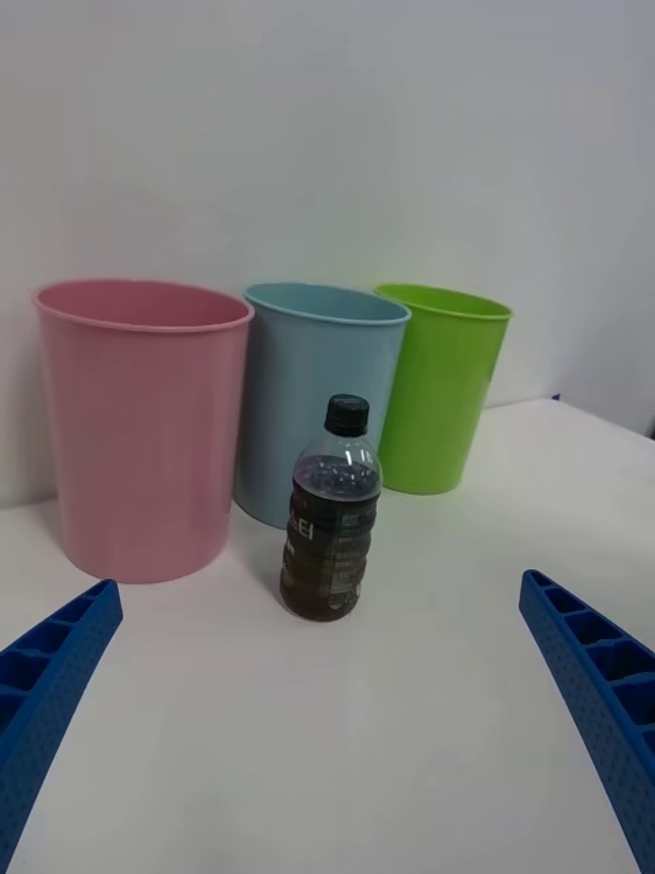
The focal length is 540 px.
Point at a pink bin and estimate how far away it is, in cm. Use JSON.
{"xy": [142, 422], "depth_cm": 39.1}
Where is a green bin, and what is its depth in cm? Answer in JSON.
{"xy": [440, 384], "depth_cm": 59.4}
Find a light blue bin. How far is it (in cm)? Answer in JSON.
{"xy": [311, 389], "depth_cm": 48.5}
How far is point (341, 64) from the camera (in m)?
0.52
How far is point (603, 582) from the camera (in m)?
0.53
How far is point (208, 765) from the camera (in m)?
0.32
